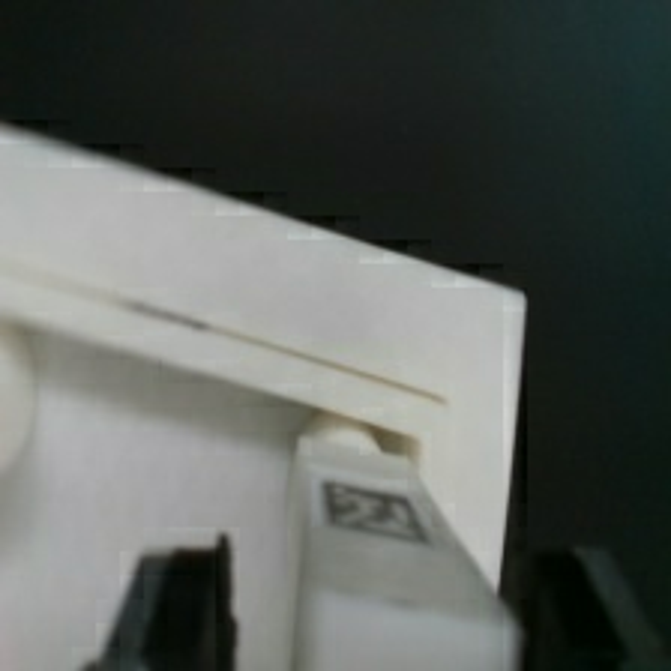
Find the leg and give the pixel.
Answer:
(366, 534)

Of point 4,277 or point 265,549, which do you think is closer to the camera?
point 4,277

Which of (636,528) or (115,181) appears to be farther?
(636,528)

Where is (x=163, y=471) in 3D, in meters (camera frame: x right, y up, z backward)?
(-0.057, -0.025, -0.151)

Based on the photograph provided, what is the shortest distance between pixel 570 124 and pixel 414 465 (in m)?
0.091

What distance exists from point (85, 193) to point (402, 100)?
9.7cm

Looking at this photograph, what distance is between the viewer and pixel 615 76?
0.543 feet

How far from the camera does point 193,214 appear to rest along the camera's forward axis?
0.413ft

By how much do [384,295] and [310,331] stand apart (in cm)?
2.2

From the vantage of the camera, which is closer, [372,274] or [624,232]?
[372,274]

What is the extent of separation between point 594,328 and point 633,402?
21 mm

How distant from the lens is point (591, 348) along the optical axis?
0.551 ft

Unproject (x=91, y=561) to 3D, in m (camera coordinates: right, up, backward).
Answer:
(-0.079, -0.041, -0.150)

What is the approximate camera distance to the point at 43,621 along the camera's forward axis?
15.0 cm

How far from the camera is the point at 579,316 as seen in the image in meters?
0.167

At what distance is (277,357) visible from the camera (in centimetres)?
12.9

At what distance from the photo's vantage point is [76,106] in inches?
5.91

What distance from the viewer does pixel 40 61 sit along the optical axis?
0.488 feet
